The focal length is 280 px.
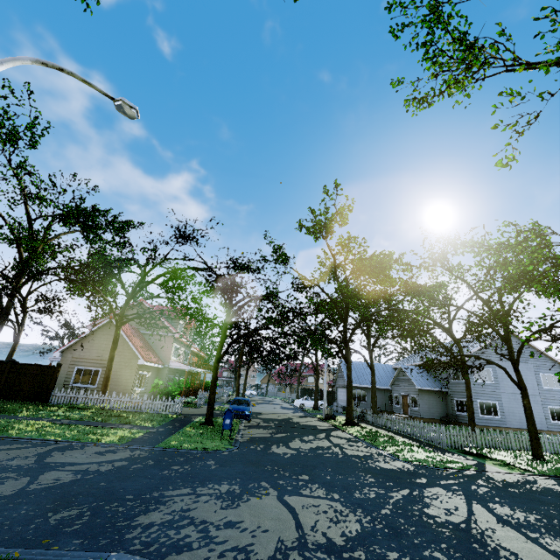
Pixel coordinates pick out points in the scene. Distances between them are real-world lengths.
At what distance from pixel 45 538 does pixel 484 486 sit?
11.5 metres

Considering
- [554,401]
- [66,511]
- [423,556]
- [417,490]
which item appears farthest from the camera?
[554,401]

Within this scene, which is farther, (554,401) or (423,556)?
(554,401)

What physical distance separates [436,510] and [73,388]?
22.8m

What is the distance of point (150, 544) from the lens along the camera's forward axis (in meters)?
4.39

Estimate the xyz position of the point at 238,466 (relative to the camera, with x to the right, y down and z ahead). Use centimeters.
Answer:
(-132, 594, 890)

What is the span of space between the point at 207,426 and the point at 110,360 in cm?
960

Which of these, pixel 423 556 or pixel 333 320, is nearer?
pixel 423 556

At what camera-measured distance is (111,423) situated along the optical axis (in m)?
14.0

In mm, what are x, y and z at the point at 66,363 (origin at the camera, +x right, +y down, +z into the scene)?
(-16753, 6570, 22016)

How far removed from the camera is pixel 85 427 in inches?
489

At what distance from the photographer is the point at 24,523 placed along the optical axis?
468cm

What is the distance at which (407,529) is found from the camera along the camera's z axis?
5.61 m

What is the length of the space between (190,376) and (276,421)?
27.9 metres

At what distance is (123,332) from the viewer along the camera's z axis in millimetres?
23047

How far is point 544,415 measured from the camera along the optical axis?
86.5 feet

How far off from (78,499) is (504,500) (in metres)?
10.8

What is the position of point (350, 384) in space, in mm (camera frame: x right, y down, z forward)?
(5794, 8601, 23031)

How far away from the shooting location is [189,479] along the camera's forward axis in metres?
7.37

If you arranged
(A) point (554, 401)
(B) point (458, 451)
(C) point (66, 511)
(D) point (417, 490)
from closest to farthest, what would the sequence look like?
(C) point (66, 511), (D) point (417, 490), (B) point (458, 451), (A) point (554, 401)

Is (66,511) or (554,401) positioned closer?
(66,511)

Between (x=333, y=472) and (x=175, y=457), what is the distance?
5.29 metres

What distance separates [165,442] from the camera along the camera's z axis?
1098 cm
